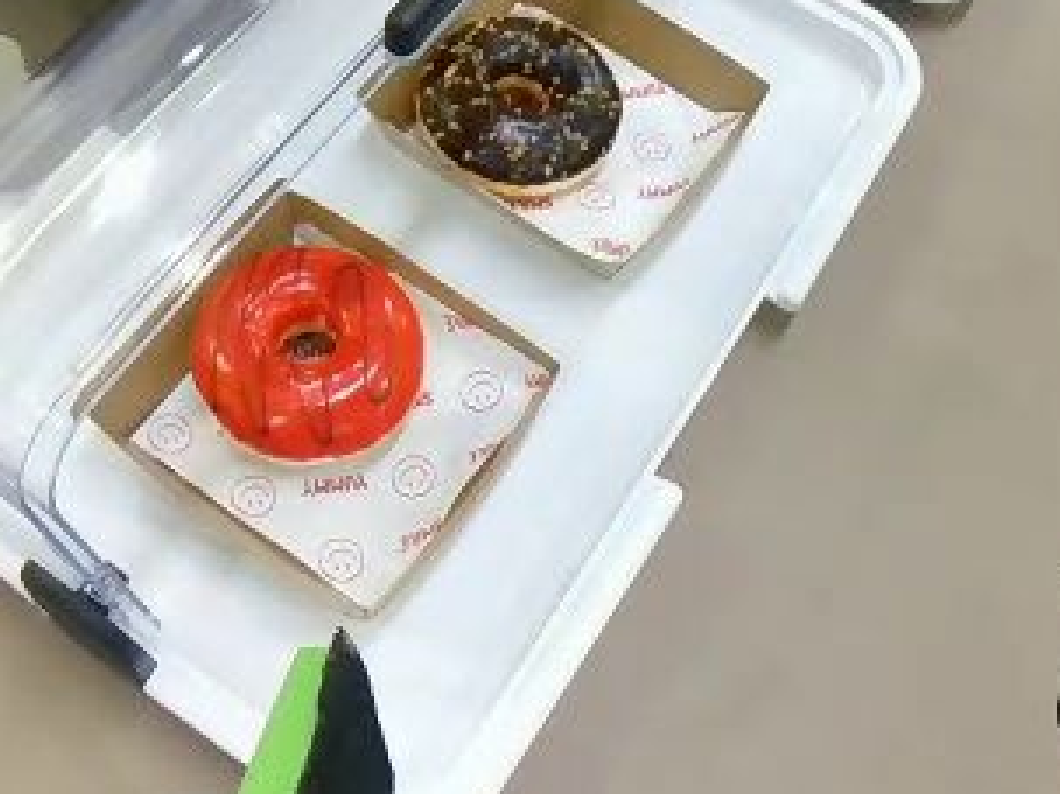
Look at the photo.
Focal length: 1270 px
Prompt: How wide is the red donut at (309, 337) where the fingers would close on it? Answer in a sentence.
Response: I'd estimate 0.090 m.

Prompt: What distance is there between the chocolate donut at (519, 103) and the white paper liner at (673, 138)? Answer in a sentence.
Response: I get 0.076 m.

